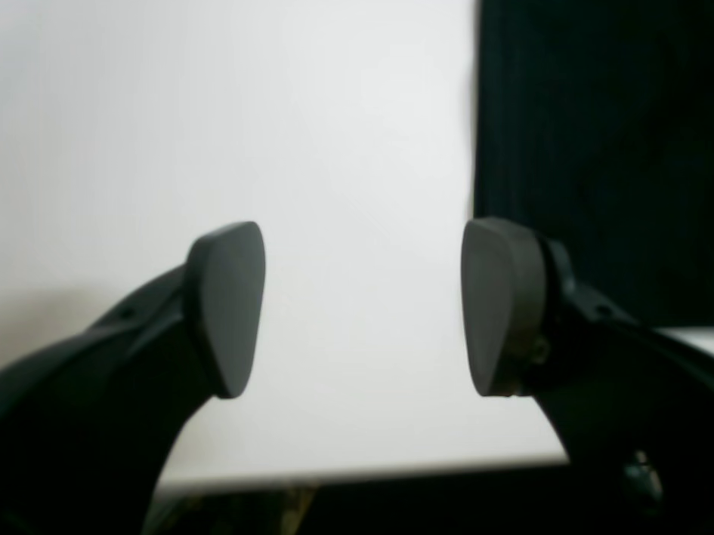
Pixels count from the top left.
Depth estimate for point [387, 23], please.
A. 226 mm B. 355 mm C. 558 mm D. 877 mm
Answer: A. 226 mm
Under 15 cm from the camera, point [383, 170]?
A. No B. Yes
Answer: A. No
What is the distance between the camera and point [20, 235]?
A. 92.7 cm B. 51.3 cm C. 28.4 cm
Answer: C. 28.4 cm
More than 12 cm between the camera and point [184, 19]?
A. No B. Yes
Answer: B. Yes
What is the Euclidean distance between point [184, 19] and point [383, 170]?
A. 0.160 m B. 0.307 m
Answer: A. 0.160 m
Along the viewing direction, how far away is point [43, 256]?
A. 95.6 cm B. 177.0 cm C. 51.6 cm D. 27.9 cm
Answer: D. 27.9 cm
